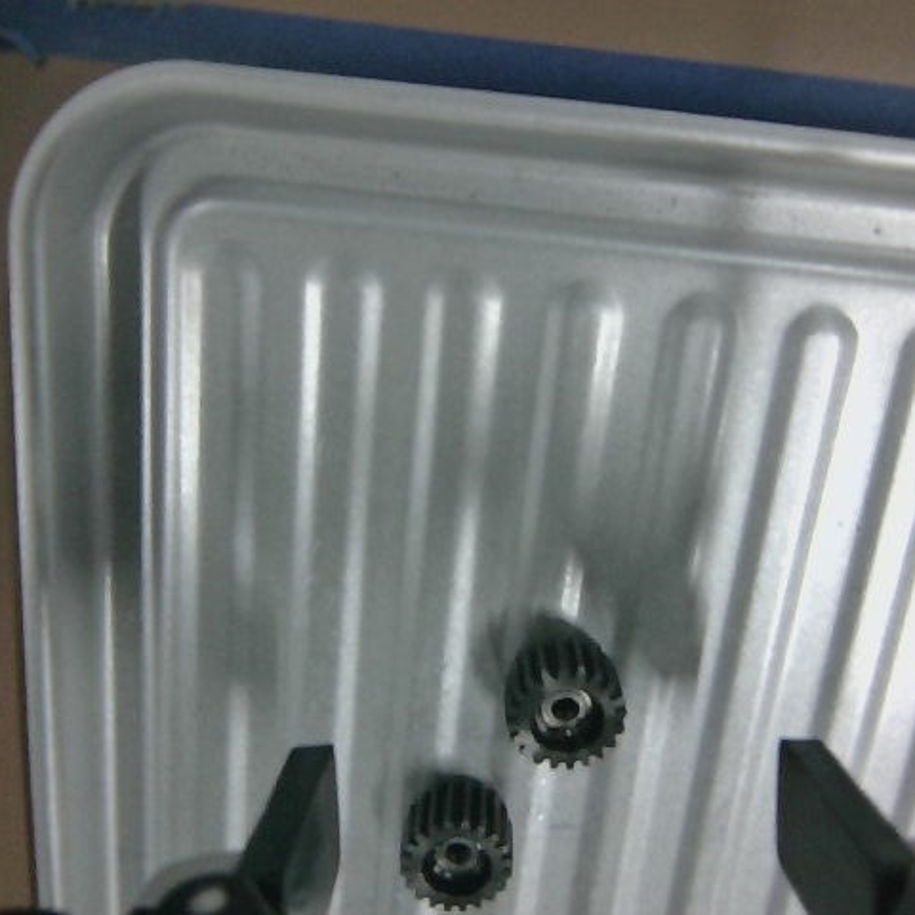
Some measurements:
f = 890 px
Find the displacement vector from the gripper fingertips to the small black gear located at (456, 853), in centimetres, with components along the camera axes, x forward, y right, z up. (1.1, -1.8, -1.9)
